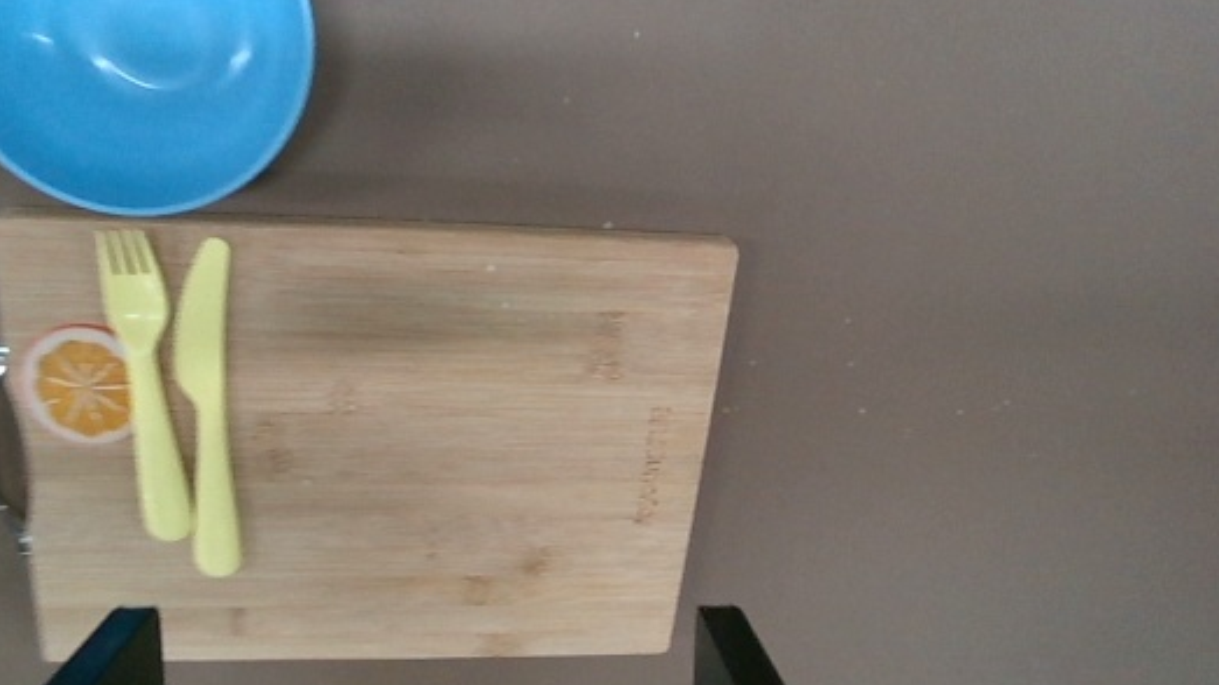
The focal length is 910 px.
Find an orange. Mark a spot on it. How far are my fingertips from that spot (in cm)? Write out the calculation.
Where the fingertips would meet: pixel (430, 626), depth ≈ 16.4 cm
Orange: pixel (73, 366), depth ≈ 40.1 cm
Forward = object depth - fingertip depth = 40.1 - 16.4 = 23.7 cm
Right of the fingertips ≈ -17.4 cm
Down from the fingertips ≈ -2.6 cm
Distance = √(forward² + right² + down²) = √(23.7² + (-17.4)² + (-2.6)²) = 29.5 cm
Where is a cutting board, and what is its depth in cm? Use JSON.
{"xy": [471, 404], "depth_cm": 43.1}
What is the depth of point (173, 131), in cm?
36.5
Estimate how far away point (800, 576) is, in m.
0.51
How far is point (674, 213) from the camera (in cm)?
42.5
